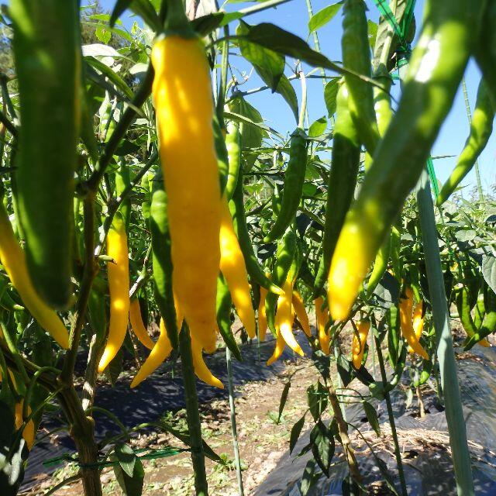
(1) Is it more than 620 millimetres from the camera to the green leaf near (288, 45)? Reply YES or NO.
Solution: NO
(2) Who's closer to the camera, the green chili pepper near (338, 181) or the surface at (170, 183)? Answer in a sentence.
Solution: The surface at (170, 183) is nearer.
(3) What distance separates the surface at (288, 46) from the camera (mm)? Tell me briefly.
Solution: About 382 millimetres.
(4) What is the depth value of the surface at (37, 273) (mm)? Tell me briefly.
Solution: About 307 millimetres from the camera.
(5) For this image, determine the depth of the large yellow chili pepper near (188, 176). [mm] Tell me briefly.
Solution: Maybe 345 millimetres.
